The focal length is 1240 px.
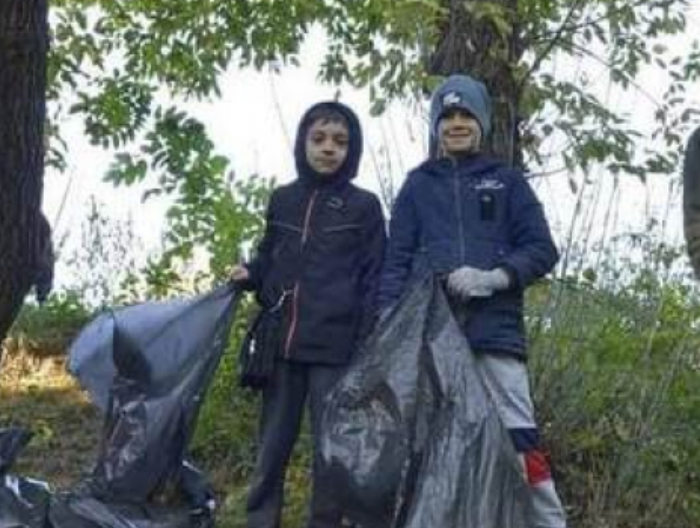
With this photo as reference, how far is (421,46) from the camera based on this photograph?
4785mm

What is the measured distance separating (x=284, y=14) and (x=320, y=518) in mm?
3689

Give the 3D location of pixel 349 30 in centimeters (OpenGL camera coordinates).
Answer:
(0, 147, -783)

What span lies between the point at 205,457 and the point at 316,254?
1.94m

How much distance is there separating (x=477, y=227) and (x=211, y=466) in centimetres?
235

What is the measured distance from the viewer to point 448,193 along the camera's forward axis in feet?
13.1

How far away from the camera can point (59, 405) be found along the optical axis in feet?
24.2

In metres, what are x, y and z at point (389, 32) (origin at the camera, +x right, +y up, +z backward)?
(0.16, 0.94, -5.04)

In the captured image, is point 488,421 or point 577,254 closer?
point 488,421

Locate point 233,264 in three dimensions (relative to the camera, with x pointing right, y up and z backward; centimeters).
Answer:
(-56, 0, -610)

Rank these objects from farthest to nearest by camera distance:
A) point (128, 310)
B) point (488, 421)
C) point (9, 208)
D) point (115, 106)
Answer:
point (115, 106)
point (9, 208)
point (128, 310)
point (488, 421)

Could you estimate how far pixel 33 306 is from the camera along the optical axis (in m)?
9.11

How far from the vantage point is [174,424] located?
4.21 meters

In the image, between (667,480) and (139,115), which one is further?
(139,115)

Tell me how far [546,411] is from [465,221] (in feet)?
3.85

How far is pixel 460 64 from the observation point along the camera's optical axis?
4692 mm

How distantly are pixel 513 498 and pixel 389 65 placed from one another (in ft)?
6.74

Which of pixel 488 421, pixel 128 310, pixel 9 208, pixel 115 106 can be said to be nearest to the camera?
pixel 488 421

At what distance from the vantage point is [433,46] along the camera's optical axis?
15.7ft

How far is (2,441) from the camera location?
4117 millimetres

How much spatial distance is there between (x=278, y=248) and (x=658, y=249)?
71.8 inches

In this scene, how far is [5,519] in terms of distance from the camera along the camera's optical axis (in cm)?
383

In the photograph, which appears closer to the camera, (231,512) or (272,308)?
(272,308)
